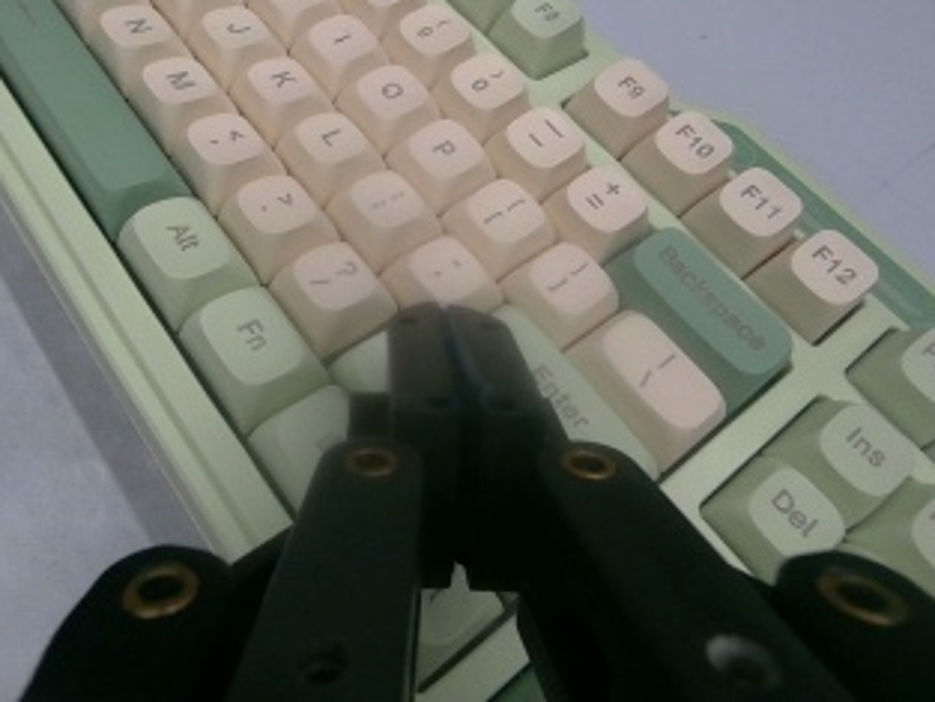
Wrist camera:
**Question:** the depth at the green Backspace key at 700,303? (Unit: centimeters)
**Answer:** 12.2cm

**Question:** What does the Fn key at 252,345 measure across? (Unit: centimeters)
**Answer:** 1.7cm

